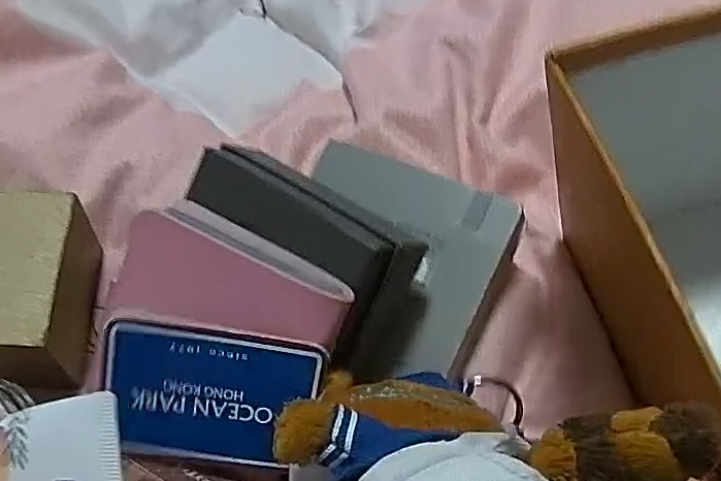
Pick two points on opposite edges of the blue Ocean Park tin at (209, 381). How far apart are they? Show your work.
Real span ≈ 3.3 cm
Opposite edges: (199, 458), (217, 332)
Span in the image = sqrt((217 - 199)^2 + (458 - 332)^2) = 127 px
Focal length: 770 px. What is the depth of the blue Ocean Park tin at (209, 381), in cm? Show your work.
Depth = focal length * real span / span in the image = 770 * 3.3 / 127 = 20.0 cm
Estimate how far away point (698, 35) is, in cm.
21.0
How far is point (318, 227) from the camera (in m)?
0.219
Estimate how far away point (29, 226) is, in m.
0.233
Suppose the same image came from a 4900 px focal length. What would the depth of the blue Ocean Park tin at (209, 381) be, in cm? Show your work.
Depth = focal length * real span / span in the image = 4900 * 3.3 / 127 = 127.3 cm
